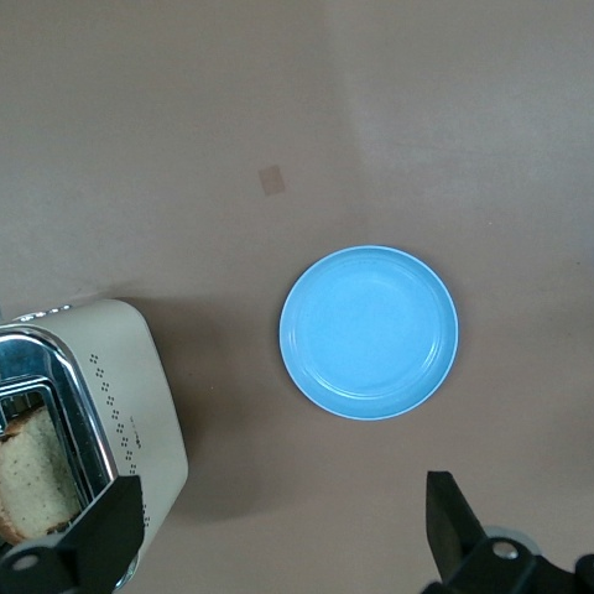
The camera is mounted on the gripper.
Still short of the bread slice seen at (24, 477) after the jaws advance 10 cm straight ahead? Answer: Yes
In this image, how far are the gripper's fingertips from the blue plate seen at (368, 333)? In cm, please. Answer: 39.4
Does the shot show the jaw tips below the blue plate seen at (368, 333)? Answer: Yes
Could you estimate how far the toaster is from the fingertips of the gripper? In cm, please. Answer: 29.8
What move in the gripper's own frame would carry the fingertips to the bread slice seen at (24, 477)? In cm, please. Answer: 22.0 to the left; 9.3 down; 20.0 forward
